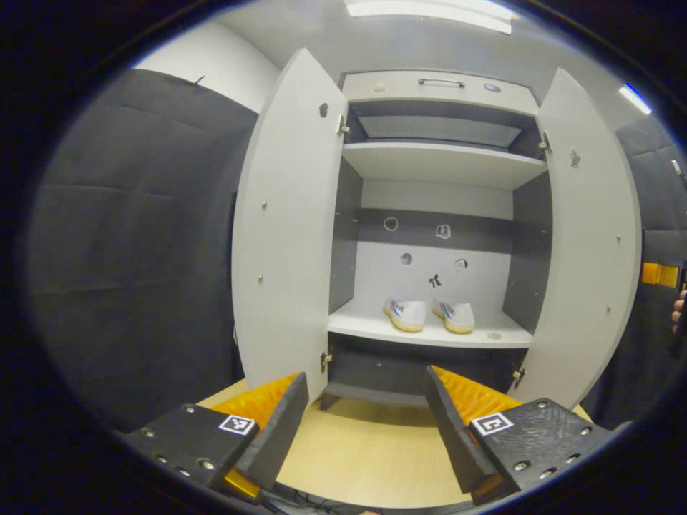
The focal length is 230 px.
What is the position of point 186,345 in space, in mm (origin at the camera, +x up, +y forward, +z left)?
(-457, 814, 755)

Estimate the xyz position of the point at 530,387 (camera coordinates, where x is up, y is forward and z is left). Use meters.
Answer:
(-0.329, 0.290, -0.399)

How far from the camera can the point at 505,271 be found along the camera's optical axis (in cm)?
61.6

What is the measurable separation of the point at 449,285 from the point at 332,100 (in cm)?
69.0

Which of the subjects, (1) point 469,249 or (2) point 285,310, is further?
(1) point 469,249

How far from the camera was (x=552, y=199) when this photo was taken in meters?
0.334

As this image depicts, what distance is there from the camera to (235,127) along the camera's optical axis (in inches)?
40.45

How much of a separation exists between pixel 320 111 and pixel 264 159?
0.211m

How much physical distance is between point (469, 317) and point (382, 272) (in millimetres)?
356

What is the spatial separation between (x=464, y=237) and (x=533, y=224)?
0.241m

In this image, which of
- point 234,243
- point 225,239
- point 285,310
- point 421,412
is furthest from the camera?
point 225,239

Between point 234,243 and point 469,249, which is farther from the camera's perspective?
point 469,249

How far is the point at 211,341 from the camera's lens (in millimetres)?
950

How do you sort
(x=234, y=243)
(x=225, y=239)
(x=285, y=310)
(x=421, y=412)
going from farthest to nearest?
(x=225, y=239) → (x=421, y=412) → (x=285, y=310) → (x=234, y=243)

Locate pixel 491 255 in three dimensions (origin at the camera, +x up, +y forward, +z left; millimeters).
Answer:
(8, 630, -477)

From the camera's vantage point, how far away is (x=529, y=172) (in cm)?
40.0

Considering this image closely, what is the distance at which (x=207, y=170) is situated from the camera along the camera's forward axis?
92.8cm

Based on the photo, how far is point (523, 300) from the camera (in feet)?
1.560

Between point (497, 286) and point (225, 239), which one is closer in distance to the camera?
point (497, 286)

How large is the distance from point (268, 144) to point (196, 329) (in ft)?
3.386

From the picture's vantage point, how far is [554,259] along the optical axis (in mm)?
335

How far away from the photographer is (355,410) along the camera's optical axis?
1.929ft

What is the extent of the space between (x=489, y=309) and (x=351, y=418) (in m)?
0.610
